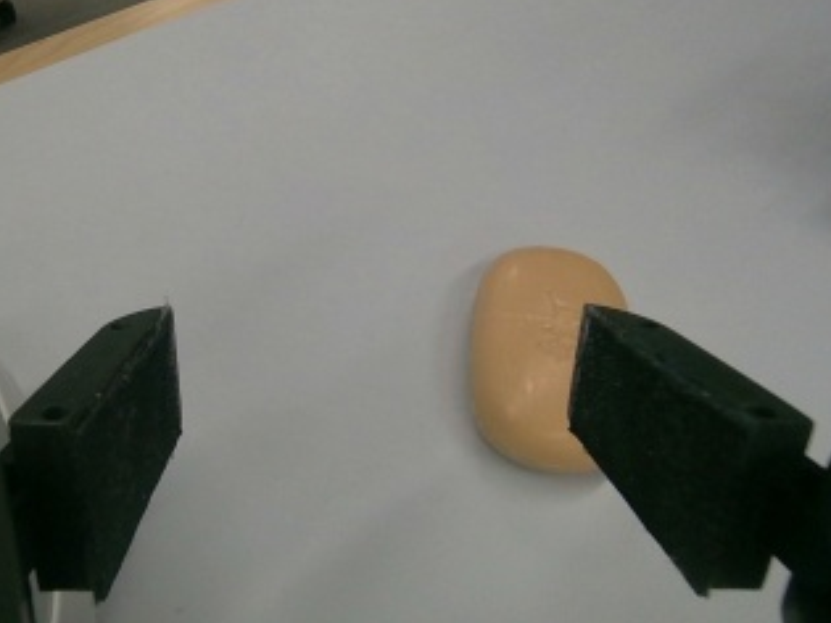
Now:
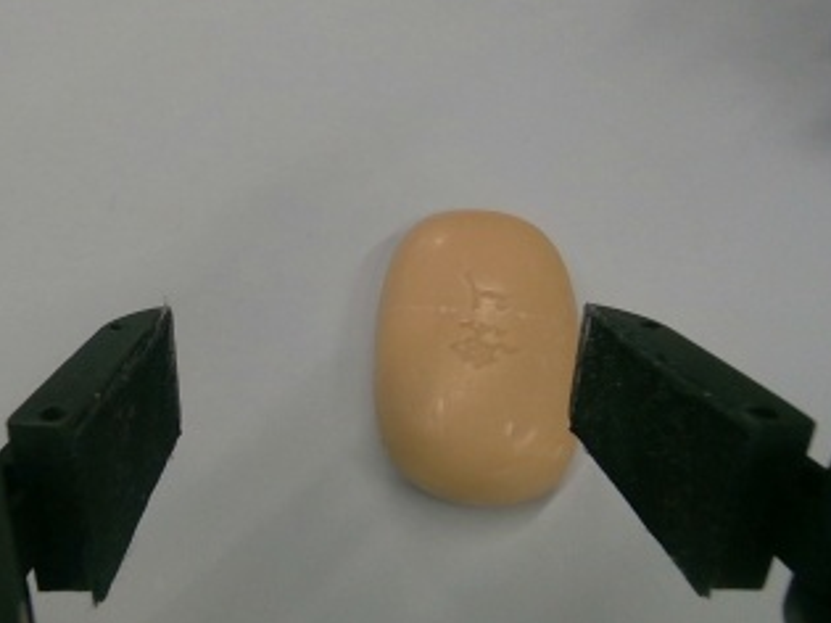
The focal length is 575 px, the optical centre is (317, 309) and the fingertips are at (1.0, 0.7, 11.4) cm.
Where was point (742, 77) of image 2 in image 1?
[763, 165]
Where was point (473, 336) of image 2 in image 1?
[554, 338]
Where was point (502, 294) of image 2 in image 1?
[575, 308]
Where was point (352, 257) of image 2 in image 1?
[443, 279]
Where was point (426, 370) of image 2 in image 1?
[516, 361]
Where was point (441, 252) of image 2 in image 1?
[522, 276]
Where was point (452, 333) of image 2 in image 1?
[537, 335]
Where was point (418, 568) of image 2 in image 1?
[504, 521]
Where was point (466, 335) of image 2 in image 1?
[549, 337]
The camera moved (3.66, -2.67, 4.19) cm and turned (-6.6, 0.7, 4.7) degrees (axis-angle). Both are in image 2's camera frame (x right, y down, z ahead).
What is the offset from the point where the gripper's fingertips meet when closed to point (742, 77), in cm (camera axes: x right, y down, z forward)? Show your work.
Same point in image 1: (763, 165)
Lens distortion: small
Corrected for the turn = (763, 165) rotated by (6.6, -0.7, -4.7) degrees = (753, 56)
Parallax in y = 56 - 77 = -21 px
Pixels from centre = 56 - 309 = -253 px
Depth = (focal length * move down - pixels from centre * move ahead) / parallax = (575 * (-2.67) - (-253) * 4.19) / (-21) = (-1535.25 - (-1060.07)) / (-21) = -475.18 / (-21) = 22.6 cm
Right of the camera ~ 17.0 cm
Down from the camera ~ -9.2 cm
From the fingertips = (right, down, depth) - fingertips = (17.0, -9.2, 22.6) - (1.0, 0.7, 11.4) = (16.0, -9.9, 11.2) cm
Between the fingers? no
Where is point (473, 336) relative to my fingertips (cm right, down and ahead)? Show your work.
Same point in image 1: (554, 338)
Lens distortion: small
Corrected for the turn = (554, 338) rotated by (6.6, -0.7, -4.7) degrees = (545, 253)
Parallax in y = 253 - 336 = -83 px
Pixels from centre = 253 - 309 = -56 px
Depth = (focal length * move down - pixels from centre * move ahead) / parallax = (575 * (-2.67) - (-56) * 4.19) / (-83) = (-1535.25 - (-234.64)) / (-83) = -1300.61 / (-83) = 15.7 cm
Right of the camera = (x - centre x) * depth / focal length = (473 - 317) * 15.7 / 575 = 4.3 cm
Down from the camera = (y - centre y) * depth / focal length = (336 - 309) * 15.7 / 575 = 0.7 cm
From the fingertips = (right, down, depth) - fingertips = (4.3, 0.7, 15.7) - (1.0, 0.7, 11.4) = (3.3, 0.0, 4.3) cm
Between the fingers? no
